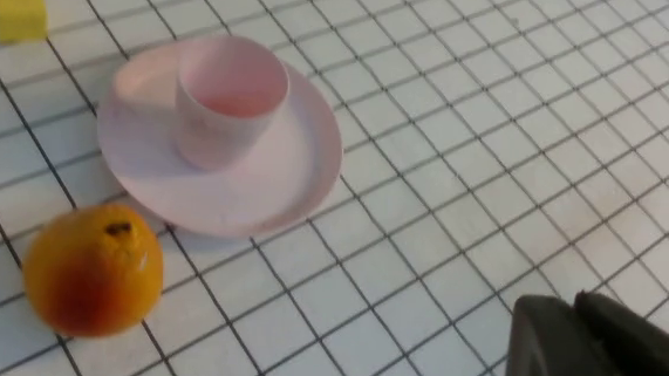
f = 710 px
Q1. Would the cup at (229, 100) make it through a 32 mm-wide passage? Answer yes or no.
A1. no

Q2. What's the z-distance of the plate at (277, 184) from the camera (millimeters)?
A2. Estimated at 540 mm.

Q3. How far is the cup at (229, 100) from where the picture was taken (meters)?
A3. 0.534 m from the camera.

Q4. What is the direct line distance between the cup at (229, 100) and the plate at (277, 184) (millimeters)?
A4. About 73 mm apart.

